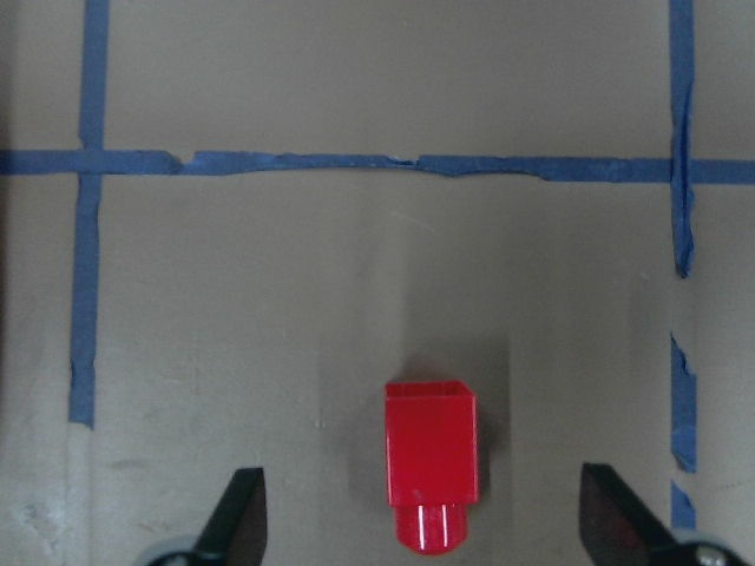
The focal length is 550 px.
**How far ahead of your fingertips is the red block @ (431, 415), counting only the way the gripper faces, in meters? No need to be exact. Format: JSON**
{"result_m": 0.03}

